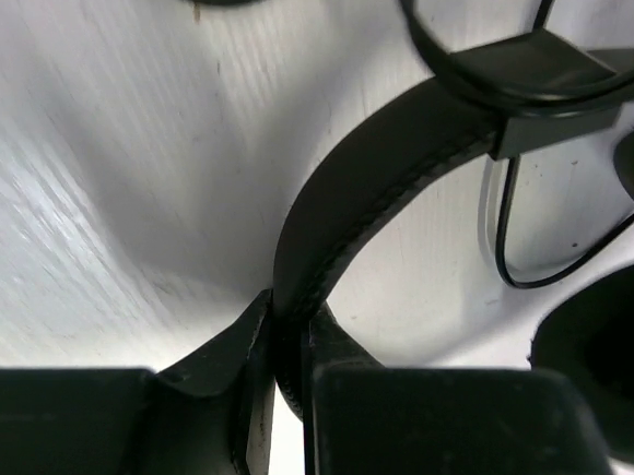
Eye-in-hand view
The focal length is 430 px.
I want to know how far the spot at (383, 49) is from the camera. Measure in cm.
11.6 cm
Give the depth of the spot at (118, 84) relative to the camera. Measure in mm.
99 mm
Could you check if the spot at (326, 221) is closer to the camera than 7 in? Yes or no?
yes
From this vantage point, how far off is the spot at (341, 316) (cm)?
16.9 cm
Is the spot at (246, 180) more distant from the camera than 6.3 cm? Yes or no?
yes
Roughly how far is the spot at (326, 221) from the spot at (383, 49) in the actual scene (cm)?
5.2 cm
